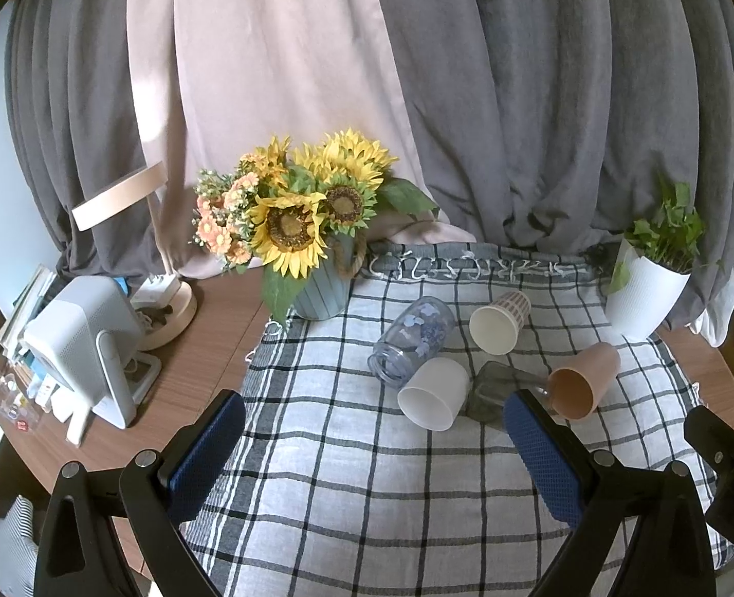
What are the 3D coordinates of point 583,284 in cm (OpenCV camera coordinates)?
(41.5, -2.8, 50.5)

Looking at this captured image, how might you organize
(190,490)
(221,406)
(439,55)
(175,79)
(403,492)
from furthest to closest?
1. (175,79)
2. (439,55)
3. (403,492)
4. (221,406)
5. (190,490)

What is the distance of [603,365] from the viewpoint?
0.301m

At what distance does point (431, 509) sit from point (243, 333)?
0.383 m

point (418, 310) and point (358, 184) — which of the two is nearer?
point (358, 184)

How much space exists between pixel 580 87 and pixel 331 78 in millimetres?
373

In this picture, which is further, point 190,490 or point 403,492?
point 403,492

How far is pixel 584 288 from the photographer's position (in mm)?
500

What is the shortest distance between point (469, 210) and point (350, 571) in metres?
0.589

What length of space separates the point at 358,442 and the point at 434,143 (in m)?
0.486

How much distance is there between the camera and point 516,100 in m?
0.363

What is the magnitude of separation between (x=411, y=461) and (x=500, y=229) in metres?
0.421

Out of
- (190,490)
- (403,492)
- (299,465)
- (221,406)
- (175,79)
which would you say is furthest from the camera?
(175,79)

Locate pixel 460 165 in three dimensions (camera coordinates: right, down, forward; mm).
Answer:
(155, -222, 480)

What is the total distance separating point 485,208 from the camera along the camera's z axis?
50.4 centimetres

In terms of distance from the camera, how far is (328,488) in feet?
0.942

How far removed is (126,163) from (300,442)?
0.673 meters

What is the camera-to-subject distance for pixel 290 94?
420 millimetres

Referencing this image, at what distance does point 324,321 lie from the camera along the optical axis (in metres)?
0.494

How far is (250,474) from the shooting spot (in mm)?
298

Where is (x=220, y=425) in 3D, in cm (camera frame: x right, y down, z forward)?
(-4.5, 3.9, 8.4)

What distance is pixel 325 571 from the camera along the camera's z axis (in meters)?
0.214

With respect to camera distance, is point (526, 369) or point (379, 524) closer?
point (379, 524)
